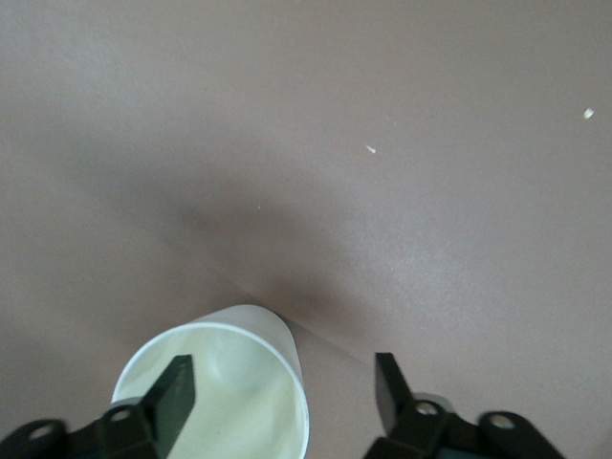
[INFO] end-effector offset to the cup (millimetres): left: 20; down: 43; forward: 31
